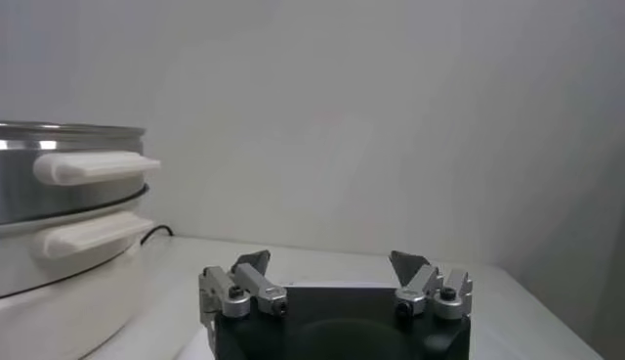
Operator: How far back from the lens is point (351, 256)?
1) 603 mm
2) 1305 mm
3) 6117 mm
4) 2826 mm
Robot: 1
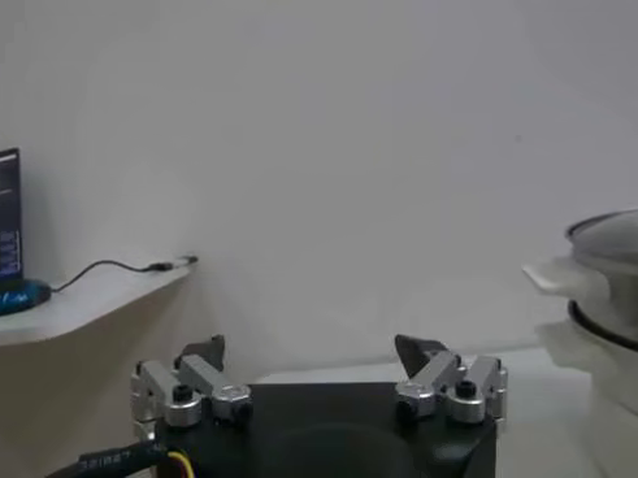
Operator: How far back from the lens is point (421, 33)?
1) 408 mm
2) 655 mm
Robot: 2
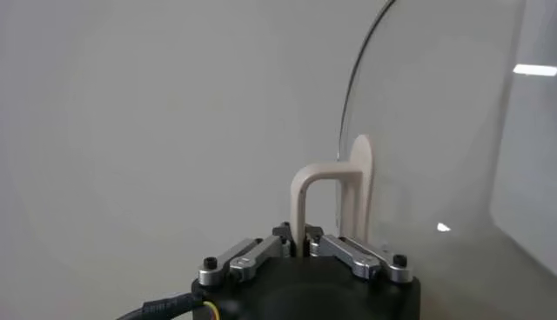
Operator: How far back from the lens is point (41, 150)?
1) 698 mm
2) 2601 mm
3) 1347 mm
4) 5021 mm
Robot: 1
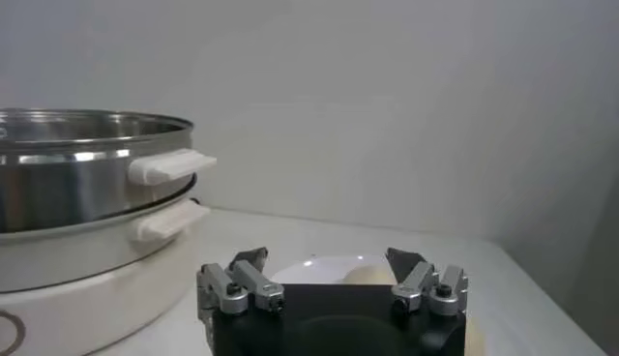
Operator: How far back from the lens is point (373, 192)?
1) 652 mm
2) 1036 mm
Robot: 1
